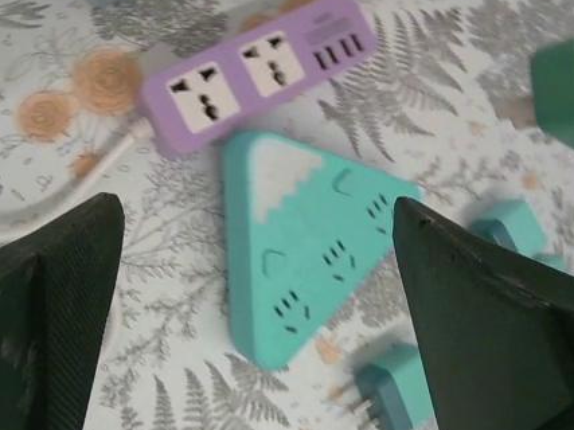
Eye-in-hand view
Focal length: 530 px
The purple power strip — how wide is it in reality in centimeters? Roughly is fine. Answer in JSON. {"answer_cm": 5}
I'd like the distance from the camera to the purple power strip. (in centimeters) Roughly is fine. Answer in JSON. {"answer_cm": 31}
